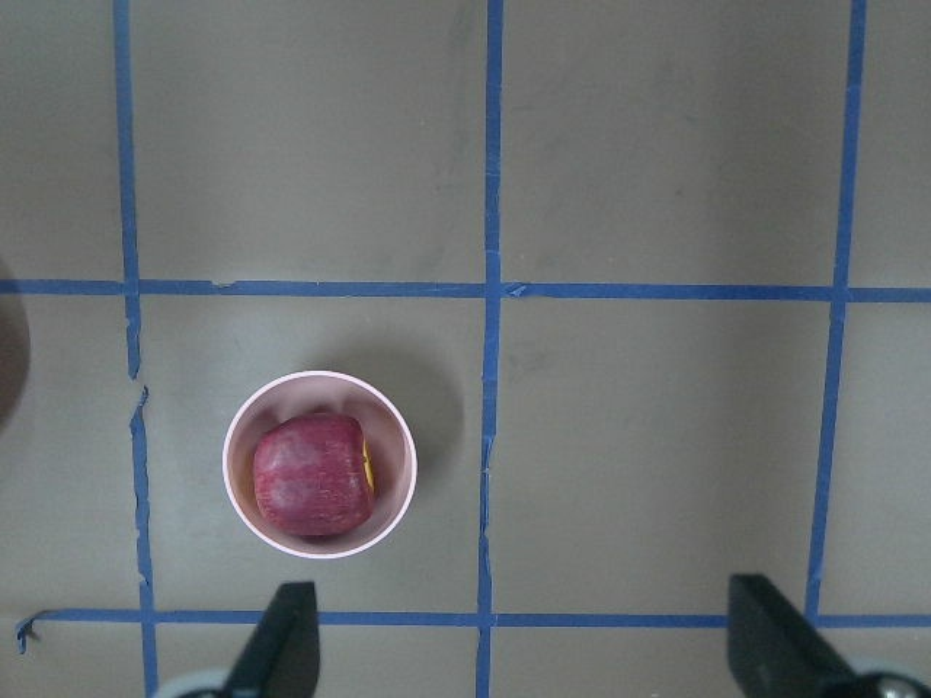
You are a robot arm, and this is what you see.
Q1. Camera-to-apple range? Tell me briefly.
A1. Around 39.9 cm.

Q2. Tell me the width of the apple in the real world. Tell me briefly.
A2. I'd say 6.7 cm.

